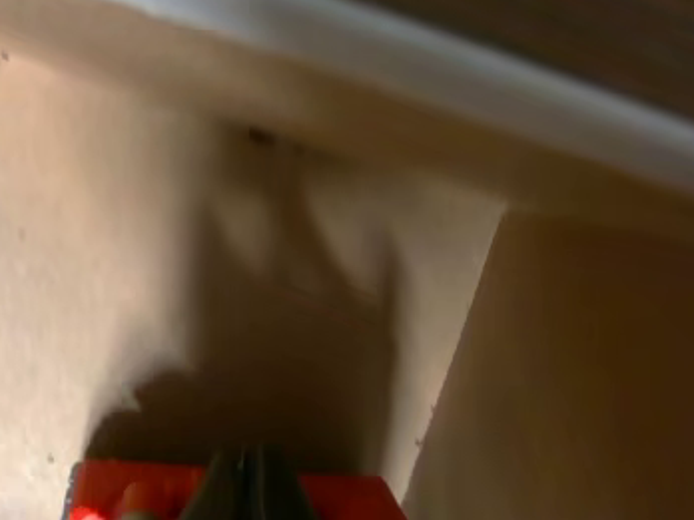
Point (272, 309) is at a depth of 0.15 metres.
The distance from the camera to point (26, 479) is 0.14 metres.
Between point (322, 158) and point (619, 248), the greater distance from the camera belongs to point (322, 158).
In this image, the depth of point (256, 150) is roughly 0.14 metres.
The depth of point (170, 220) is 0.14 metres.
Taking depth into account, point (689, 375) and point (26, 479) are 0.13 metres apart.
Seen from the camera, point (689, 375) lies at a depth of 0.10 metres.
